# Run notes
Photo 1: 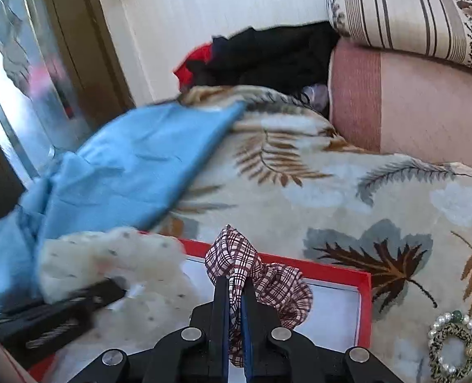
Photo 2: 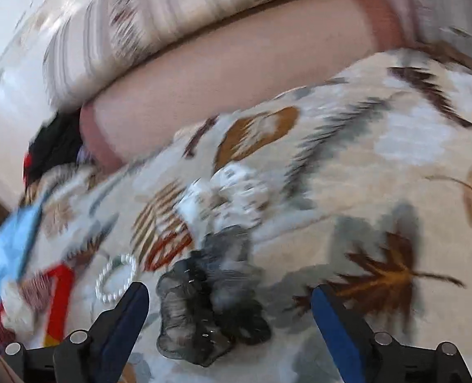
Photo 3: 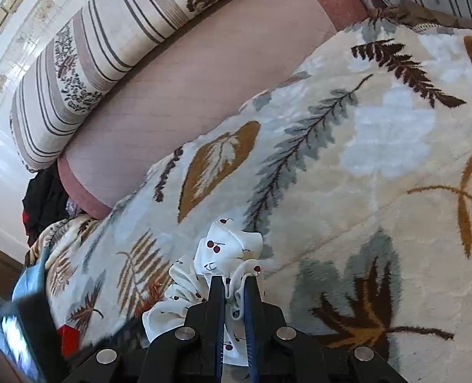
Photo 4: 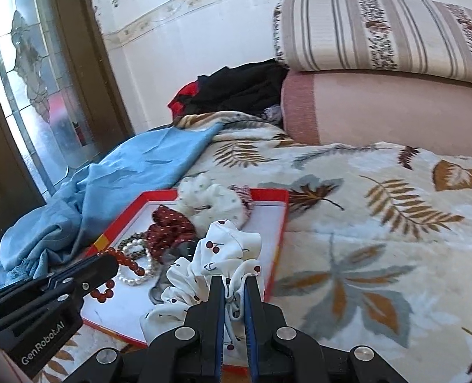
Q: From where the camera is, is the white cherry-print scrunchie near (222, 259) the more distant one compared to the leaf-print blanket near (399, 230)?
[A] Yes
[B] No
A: B
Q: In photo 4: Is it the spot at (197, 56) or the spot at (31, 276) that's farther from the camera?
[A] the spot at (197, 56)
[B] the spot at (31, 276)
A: A
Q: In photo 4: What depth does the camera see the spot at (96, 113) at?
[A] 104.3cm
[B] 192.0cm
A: A
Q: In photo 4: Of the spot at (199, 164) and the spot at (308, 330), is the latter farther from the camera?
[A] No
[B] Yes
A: A
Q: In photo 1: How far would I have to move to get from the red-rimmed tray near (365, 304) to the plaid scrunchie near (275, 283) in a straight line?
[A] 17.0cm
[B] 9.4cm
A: B
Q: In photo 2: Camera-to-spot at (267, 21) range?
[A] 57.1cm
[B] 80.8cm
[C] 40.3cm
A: C
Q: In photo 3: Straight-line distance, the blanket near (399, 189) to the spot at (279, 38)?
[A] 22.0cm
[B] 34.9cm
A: B
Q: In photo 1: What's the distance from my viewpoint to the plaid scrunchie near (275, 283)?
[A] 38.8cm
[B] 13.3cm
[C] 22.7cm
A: B
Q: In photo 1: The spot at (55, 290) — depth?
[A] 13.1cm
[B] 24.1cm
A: A
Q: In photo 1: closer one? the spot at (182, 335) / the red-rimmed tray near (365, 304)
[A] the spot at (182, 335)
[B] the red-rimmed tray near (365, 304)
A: A
